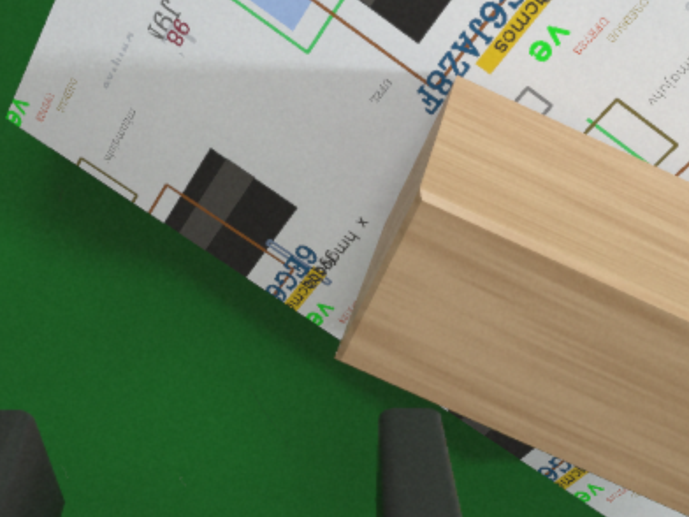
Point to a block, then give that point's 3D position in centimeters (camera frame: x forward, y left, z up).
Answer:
(586, 303), at (17.1, -4.7, -0.9)

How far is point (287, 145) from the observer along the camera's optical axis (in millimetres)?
238

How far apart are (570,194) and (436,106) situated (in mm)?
49

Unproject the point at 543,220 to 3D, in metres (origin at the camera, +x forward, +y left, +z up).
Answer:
(0.176, -0.039, 0.007)

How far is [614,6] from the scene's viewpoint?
7.93 inches

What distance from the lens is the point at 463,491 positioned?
0.341 m

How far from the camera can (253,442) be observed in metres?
0.353

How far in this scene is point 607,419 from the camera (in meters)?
0.185

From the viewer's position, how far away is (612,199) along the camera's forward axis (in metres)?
0.194

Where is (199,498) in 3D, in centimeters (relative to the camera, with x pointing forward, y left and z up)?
(37.8, 6.2, -10.3)

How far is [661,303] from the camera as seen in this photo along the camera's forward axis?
169 mm

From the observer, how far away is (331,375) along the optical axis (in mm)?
325
